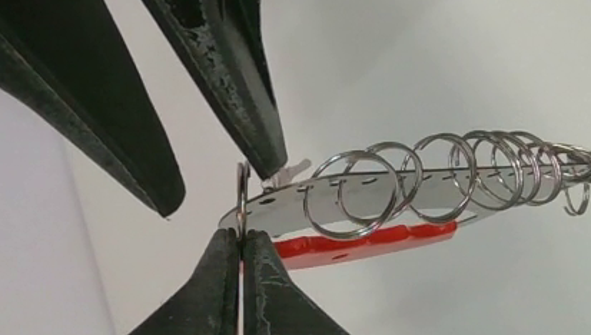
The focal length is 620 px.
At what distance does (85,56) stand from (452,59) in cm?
37.8

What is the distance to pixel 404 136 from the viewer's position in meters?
0.49

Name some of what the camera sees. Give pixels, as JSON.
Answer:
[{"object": "keyring", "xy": [394, 196]}]

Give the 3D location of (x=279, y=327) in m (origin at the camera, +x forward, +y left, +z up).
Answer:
(0.086, 0.002, -0.022)

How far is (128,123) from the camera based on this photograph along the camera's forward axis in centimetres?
12.1

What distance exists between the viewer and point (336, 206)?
0.15 meters

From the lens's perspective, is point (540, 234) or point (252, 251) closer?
point (252, 251)

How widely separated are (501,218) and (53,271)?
0.63 metres

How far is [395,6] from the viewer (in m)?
0.49

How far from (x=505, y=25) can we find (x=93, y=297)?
2.161 ft

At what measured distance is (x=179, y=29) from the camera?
100mm

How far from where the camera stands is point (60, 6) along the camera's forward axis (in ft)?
0.37

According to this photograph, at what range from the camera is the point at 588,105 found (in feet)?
1.28

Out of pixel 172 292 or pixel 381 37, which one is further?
pixel 172 292

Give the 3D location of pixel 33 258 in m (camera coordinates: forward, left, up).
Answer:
(0.822, 0.362, -0.125)

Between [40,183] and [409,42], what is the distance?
24.94 inches

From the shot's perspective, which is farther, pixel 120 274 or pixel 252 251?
pixel 120 274

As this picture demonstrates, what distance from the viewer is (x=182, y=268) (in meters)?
0.71
